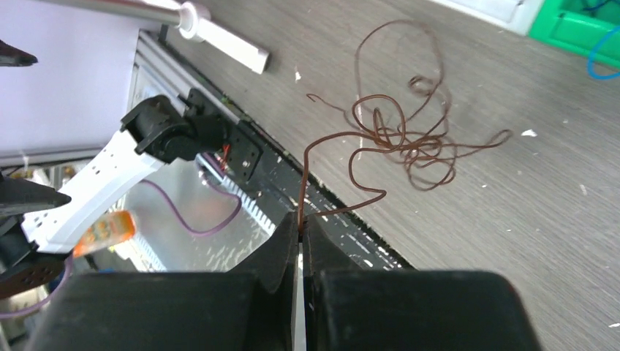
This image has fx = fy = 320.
The estimated depth of the point at (247,331) from the camera is 3 cm.
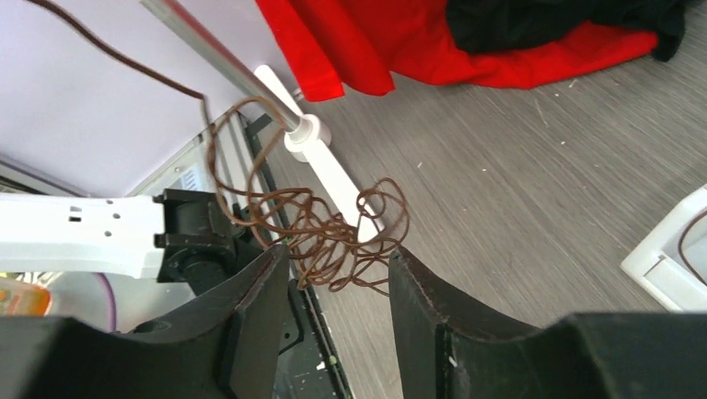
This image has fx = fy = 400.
The estimated depth of the point at (143,57) from the camera is 55 cm.
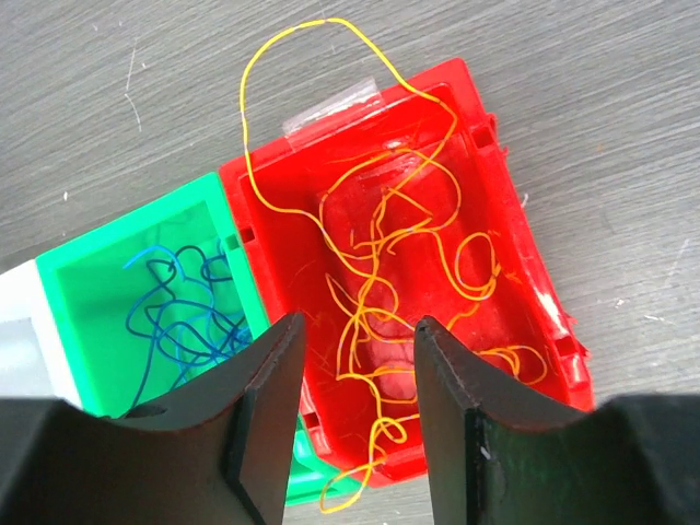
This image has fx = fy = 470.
The estimated depth of the point at (462,220) from the camera is 26 cm.
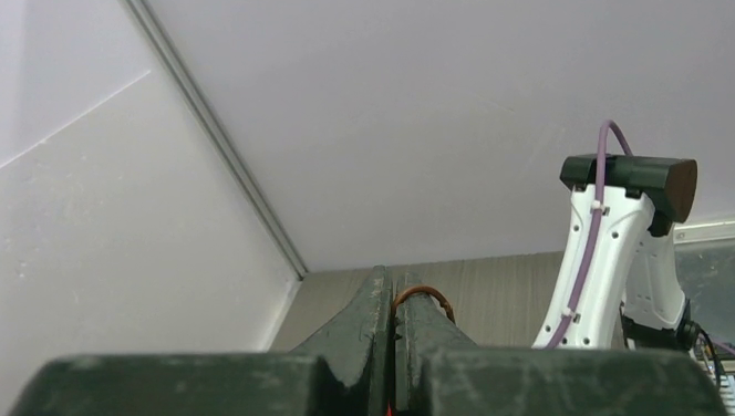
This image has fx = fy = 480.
The estimated depth of the point at (416,340) from the camera is 9 cm.
